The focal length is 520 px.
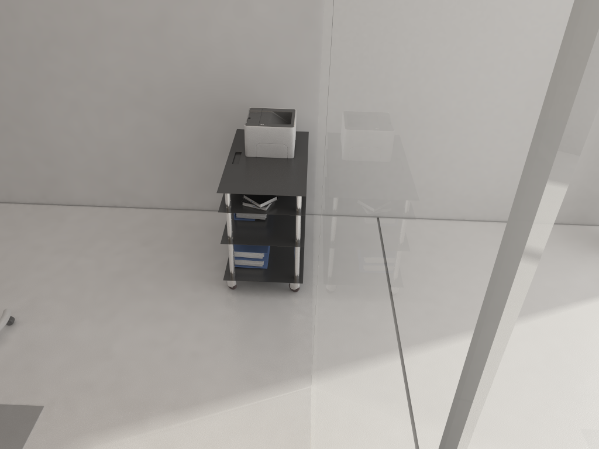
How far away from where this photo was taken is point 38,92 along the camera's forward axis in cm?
410

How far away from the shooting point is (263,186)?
3.35 meters

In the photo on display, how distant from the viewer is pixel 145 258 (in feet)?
13.4

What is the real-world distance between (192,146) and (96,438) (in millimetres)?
2373

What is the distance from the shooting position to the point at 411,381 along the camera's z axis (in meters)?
0.33

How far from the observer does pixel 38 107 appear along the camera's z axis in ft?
13.7

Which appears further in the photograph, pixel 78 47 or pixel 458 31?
pixel 78 47

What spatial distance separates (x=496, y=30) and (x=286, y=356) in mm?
3222

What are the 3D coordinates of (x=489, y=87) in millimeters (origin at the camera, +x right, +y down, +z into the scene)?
(76, -55, 209)

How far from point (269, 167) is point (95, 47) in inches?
65.0

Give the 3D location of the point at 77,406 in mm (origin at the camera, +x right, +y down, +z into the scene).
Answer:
(-1262, 1033, 2950)

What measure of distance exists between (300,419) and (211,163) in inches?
91.3

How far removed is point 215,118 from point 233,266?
4.17 feet

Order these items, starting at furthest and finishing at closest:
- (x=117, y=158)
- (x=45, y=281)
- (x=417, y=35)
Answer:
(x=117, y=158), (x=45, y=281), (x=417, y=35)

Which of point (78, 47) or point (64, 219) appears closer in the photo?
point (78, 47)

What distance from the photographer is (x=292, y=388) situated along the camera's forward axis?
3.09 metres

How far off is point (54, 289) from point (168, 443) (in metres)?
1.62

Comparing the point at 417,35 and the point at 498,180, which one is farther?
the point at 417,35

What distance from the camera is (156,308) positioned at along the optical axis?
3614 mm

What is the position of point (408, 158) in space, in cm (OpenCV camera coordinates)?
(8, -5, 37)

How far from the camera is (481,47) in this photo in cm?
22

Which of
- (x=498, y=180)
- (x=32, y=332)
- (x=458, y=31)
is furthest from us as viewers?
(x=32, y=332)

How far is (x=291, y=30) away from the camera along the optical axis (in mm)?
3768
